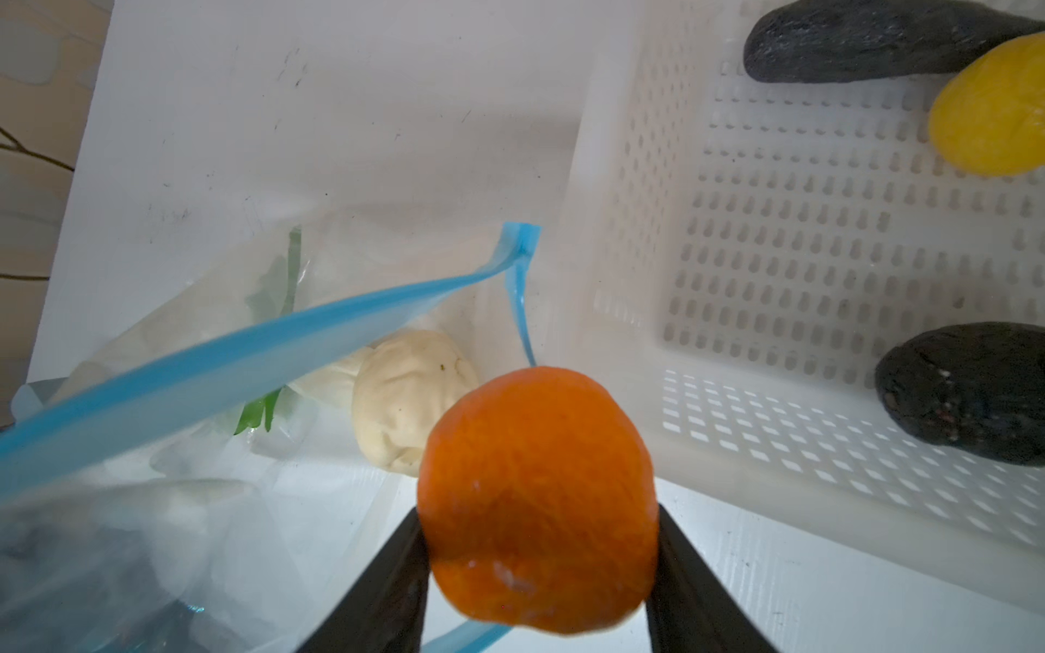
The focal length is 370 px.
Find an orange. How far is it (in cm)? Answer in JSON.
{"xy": [535, 484], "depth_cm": 7.4}
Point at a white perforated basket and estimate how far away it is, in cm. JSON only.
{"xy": [774, 234], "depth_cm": 21.6}
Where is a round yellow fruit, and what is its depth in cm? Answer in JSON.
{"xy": [963, 128], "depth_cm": 16.8}
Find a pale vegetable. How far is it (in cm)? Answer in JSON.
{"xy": [415, 377], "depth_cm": 17.5}
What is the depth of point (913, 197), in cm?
19.8
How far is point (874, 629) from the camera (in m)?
0.192
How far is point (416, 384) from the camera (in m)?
0.174
